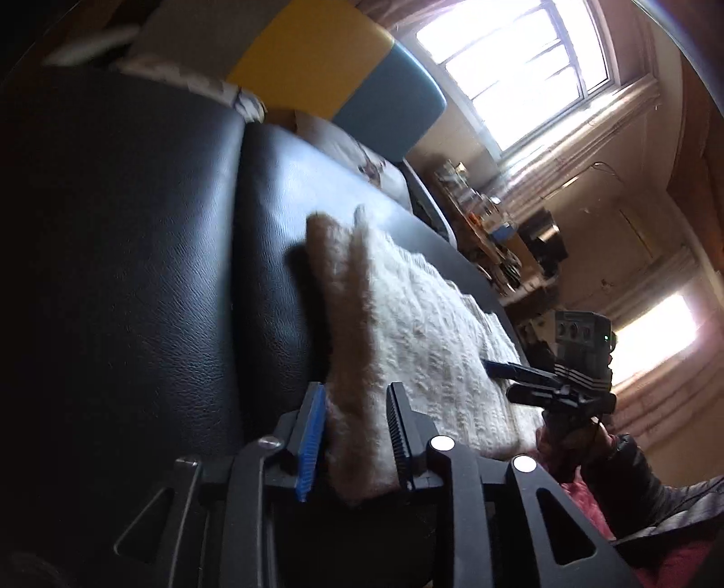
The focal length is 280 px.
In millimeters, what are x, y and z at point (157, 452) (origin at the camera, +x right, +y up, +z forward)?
(-86, -59, 87)

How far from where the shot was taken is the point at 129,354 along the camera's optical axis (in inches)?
3.87

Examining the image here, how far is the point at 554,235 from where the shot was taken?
2.23 m

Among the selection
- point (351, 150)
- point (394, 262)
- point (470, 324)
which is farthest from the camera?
point (351, 150)

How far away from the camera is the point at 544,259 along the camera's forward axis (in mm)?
2323

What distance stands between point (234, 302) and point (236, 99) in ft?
2.04

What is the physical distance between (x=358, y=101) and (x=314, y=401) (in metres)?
1.00

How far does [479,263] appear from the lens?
1612mm

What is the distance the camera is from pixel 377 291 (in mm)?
194

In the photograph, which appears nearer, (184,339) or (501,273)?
(184,339)

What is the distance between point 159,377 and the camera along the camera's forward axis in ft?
0.35

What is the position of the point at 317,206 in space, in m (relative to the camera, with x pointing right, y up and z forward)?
(-0.043, 0.121, 0.290)

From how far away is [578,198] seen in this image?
6.481 feet

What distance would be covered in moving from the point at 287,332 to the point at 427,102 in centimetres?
112.2

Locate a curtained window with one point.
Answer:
(520, 68)

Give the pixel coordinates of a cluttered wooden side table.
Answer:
[489, 235]

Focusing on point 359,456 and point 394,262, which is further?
point 394,262

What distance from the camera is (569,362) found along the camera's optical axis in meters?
0.25

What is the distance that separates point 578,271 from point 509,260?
1.47 m
